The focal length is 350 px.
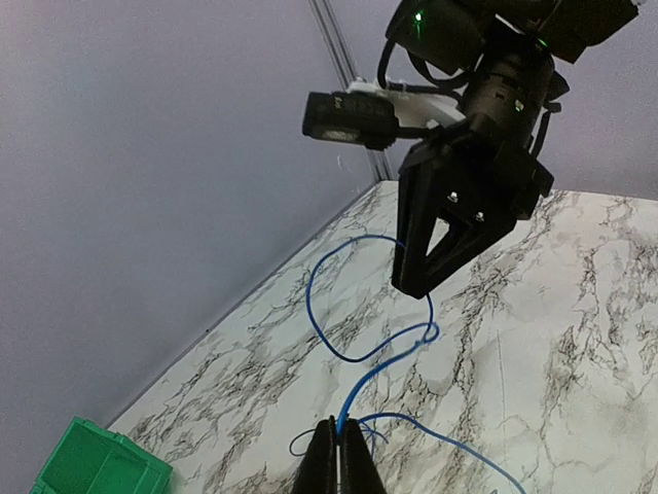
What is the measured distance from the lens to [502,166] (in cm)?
17.0

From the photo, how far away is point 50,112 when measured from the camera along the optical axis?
34.7 centimetres

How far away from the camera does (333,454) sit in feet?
0.239

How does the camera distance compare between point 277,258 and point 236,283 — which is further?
point 277,258

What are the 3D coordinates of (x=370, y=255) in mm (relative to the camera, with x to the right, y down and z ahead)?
(57, 3, 566)

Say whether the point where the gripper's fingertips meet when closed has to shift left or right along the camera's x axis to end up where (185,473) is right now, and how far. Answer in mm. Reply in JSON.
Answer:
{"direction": "left", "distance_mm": 181}

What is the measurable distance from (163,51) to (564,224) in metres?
0.679

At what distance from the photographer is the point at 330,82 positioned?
0.698 m

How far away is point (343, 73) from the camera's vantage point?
27.86 inches

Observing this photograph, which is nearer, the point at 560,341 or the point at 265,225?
the point at 560,341

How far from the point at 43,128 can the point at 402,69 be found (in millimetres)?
654

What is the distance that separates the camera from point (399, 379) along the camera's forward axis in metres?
0.355

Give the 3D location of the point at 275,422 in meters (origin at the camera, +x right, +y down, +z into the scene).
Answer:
(-0.069, 0.193, 0.363)

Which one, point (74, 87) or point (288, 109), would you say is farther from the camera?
point (288, 109)

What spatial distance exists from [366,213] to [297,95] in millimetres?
278

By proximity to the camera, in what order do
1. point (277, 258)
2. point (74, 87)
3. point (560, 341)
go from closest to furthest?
point (560, 341)
point (74, 87)
point (277, 258)

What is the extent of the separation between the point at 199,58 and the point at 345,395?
55.6 centimetres

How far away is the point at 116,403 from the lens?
47.3 centimetres

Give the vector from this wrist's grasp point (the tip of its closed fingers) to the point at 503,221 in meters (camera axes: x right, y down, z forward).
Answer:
(0.098, -0.072, 0.096)

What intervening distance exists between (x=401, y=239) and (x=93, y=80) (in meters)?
0.494

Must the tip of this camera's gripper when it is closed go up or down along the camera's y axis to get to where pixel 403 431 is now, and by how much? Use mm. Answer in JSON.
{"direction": "down", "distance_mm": 118}

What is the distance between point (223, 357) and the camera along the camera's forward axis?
0.489m

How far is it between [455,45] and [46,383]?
0.657 m

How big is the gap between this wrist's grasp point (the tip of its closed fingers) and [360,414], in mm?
270

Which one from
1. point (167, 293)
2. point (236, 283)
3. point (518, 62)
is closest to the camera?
point (518, 62)

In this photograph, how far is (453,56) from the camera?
196 millimetres

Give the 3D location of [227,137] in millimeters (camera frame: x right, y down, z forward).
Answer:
(-186, -202, 558)
